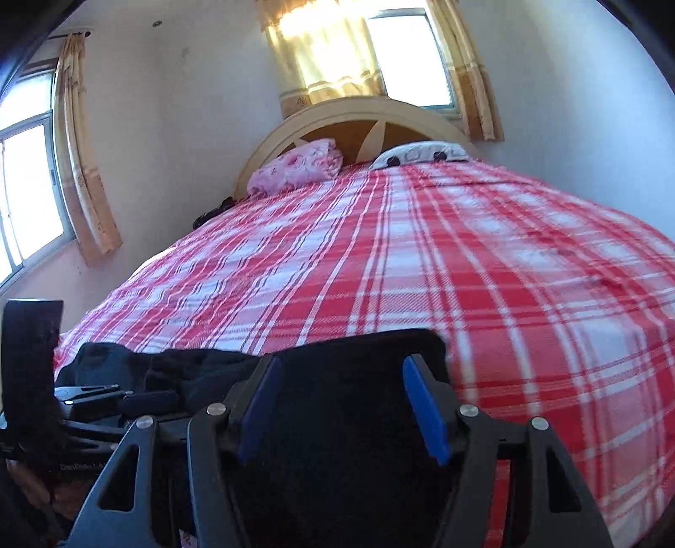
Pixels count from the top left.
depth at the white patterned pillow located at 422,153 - 126.3 cm
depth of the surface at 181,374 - 19.5 cm
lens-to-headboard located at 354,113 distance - 148.5 cm
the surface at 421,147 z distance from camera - 126.8 cm
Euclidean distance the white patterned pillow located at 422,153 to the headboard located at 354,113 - 61.6 cm
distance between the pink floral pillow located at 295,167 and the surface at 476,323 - 137.1 cm
